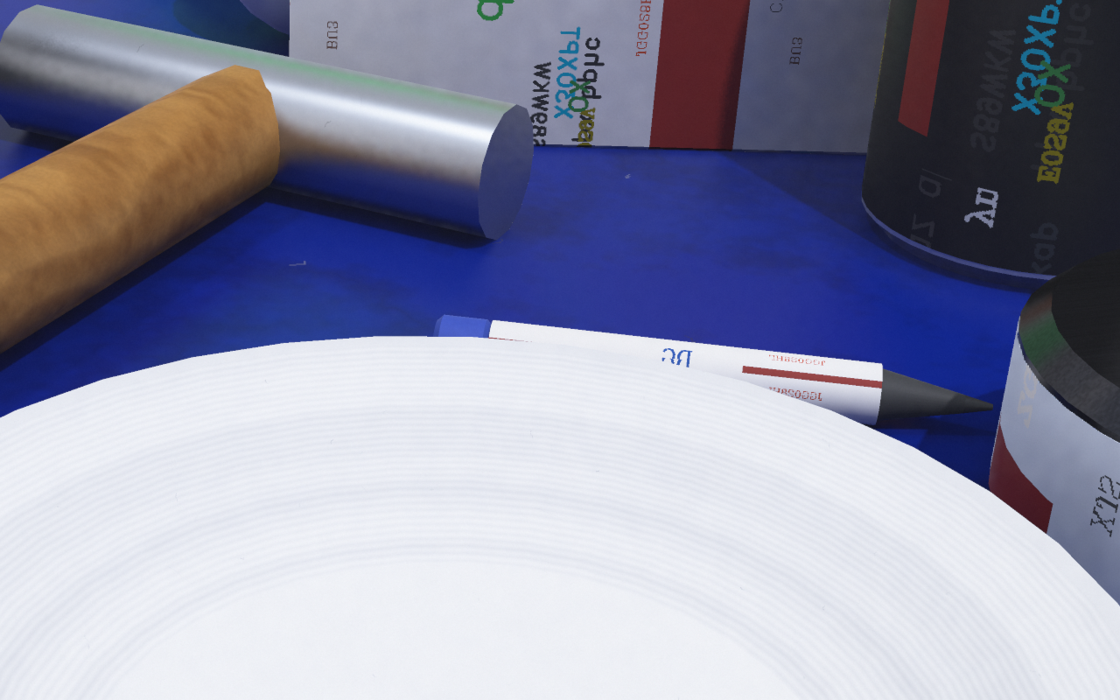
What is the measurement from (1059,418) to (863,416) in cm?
5.3

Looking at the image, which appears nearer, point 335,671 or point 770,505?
point 335,671

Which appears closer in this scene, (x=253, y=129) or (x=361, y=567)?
(x=361, y=567)

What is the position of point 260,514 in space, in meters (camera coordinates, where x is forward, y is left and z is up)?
(0.272, 0.041, -0.023)

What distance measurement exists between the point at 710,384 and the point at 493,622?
2.05 inches

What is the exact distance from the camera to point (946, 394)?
0.325 metres

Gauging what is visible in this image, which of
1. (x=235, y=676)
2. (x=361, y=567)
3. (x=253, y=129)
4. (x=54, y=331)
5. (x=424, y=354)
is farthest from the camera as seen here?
(x=253, y=129)

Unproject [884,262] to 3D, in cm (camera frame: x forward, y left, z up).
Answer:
(39.1, -6.4, 1.7)

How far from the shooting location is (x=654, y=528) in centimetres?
27.6

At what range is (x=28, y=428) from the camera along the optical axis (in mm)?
264

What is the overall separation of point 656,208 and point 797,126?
0.166 feet

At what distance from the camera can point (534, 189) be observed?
0.412 meters

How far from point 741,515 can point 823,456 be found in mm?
15

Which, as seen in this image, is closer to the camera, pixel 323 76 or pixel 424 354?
pixel 424 354

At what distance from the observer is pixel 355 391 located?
0.943ft

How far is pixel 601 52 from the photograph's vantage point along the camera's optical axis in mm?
426

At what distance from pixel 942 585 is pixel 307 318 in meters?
0.137

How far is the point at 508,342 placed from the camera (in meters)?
0.297

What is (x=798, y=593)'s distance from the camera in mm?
264

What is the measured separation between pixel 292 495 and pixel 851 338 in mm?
125

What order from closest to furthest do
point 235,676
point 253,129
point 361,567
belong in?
point 235,676, point 361,567, point 253,129

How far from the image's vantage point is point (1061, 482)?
275mm

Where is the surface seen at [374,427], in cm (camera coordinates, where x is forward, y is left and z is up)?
(28.5, 2.7, -1.1)
